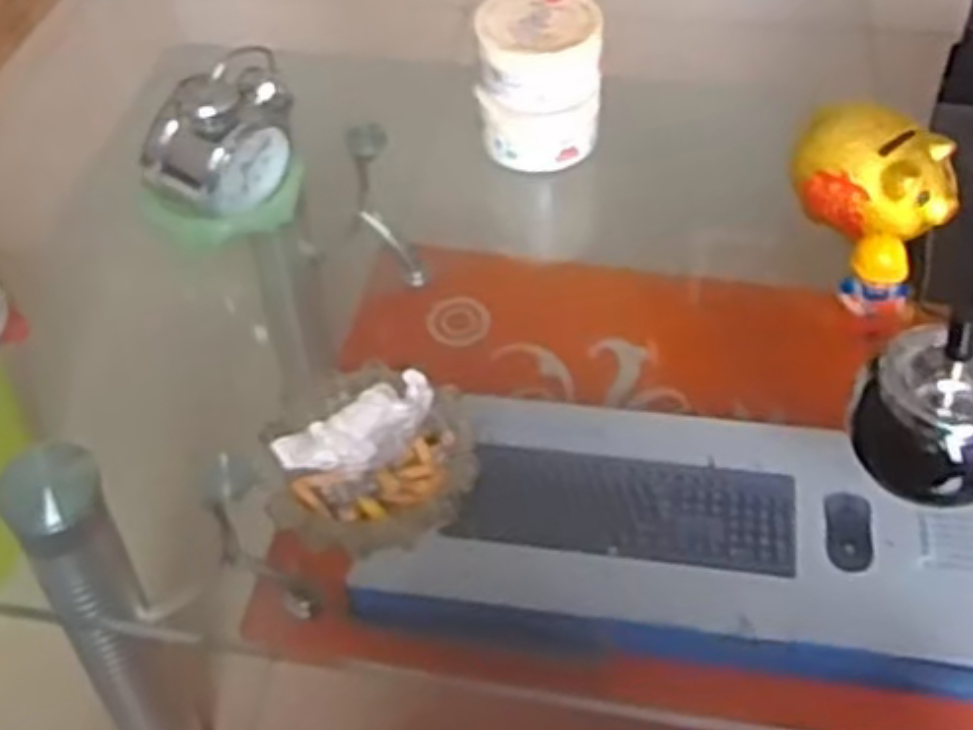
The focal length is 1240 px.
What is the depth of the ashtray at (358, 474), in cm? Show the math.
Edge pixels: (269, 459), (476, 459)
True span ~ 12.8 cm
Span in pixels = 476 - 269 = 207 px
Depth = focal length * true span / span in pixels = 1240 * 12.8 / 207 = 76.7 cm
